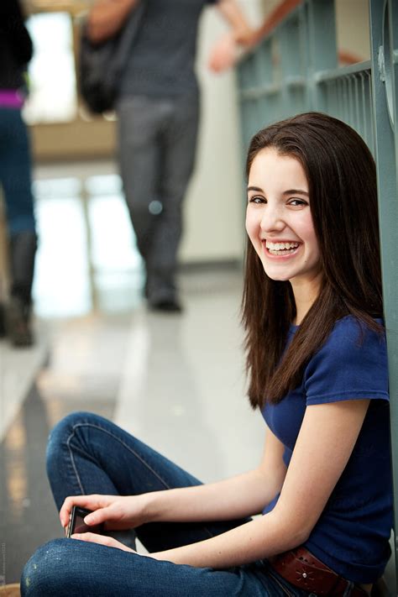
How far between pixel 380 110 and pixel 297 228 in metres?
0.19

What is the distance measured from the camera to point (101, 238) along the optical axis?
9.74 metres

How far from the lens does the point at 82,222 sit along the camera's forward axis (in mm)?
10958

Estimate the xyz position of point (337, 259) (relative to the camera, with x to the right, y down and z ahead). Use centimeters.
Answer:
(18, -5, 187)

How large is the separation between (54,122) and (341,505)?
36.8ft

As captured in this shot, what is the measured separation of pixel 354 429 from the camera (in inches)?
71.6

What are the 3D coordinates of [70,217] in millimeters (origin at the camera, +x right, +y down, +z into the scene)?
(-978, -612, 11240)

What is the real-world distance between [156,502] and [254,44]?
379 centimetres

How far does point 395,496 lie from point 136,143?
465cm

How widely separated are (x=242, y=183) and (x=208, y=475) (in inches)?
171

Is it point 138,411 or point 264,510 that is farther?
point 138,411

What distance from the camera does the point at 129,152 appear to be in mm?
6480

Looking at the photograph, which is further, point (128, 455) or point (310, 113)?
point (128, 455)

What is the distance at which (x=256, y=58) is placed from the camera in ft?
19.7

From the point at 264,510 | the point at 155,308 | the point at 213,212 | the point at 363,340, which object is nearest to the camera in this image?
the point at 363,340

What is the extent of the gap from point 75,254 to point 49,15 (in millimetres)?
4120

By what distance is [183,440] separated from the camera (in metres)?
3.84

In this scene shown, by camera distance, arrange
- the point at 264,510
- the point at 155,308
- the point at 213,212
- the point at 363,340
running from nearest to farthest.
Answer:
the point at 363,340
the point at 264,510
the point at 155,308
the point at 213,212

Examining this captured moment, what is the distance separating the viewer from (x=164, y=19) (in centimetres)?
639

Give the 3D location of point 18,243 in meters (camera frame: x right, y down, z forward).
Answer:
(-0.71, -0.21, 5.83)

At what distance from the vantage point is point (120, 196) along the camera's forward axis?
1256 centimetres

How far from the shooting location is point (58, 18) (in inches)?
500

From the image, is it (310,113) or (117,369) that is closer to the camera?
(310,113)
